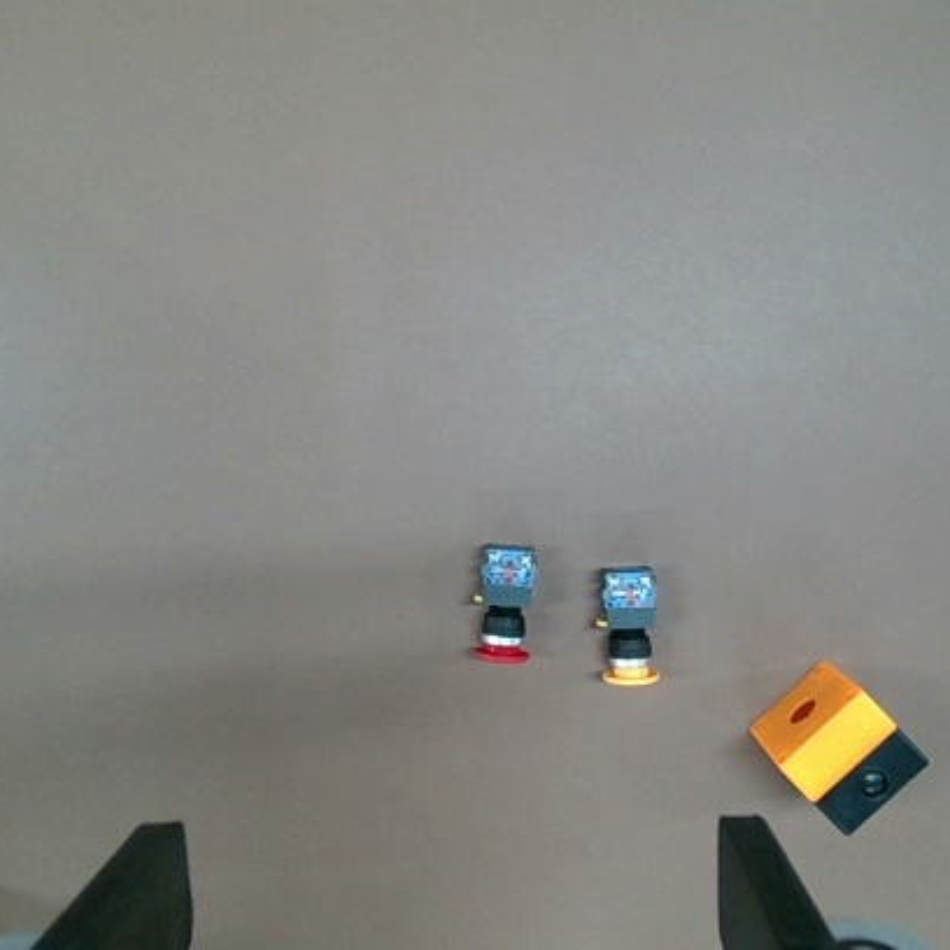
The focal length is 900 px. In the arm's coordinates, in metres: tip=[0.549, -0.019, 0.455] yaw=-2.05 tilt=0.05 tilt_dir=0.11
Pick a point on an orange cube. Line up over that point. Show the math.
Orange cube: at (832, 743)
Spot straight below the gripper: (510, 550)
Gap right in the picture ≈ 0.199 m
Gap up in the picture ≈ -0.116 m
Picture right, in the arm's axes = (cos(yaw), sin(yaw)) = (cos(-2.05), sin(-2.05)) = (-0.461, -0.887)
Picture up, in the arm's axes = (-sin(yaw), cos(yaw)) = (0.887, -0.461)
Move = gap right × picture right + gap up × picture up = 0.199 × (-0.461, -0.887) + (-0.116) × (0.887, -0.461) = (-0.195, -0.123) m
Goal = tip + move = (0.549, -0.019) + (-0.195, -0.123) = (0.354, -0.142) m
Distance to move = √((-0.195)² + (-0.123)²) = 0.231 m
Lined up to begin with (within 0.02 m)? 0.231 ≥ 0.02, so no
